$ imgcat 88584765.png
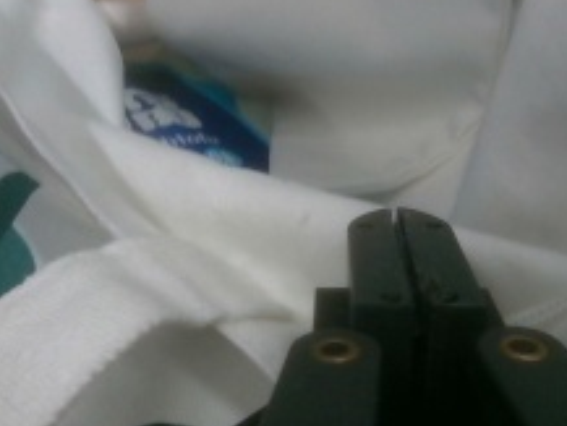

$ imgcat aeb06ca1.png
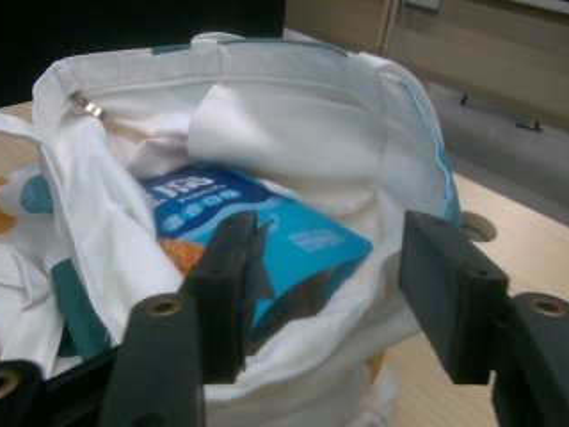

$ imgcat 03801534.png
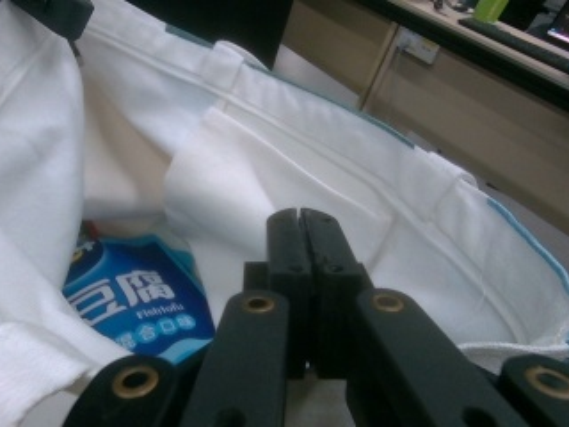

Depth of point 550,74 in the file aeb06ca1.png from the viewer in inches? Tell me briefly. Somewhere near 52.5 inches.
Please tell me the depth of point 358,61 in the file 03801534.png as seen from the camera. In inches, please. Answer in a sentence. Point 358,61 in the file 03801534.png sits about 69.5 inches away.
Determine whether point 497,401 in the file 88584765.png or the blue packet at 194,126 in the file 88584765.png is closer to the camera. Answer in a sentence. Point 497,401 in the file 88584765.png is closer.
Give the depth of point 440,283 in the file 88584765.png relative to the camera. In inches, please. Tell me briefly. Estimated at 3.1 inches.
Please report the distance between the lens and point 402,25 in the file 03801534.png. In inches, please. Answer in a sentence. The depth is 61.2 inches.
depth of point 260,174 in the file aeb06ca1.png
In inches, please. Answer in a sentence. That's 11.2 inches.
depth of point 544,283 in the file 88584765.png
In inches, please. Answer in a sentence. The depth is 4.3 inches.
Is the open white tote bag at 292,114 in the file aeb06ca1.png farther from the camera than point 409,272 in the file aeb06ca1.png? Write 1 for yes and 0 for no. 1
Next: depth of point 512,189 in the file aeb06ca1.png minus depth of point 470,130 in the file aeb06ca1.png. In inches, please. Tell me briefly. Around -16.0 inches, I think.
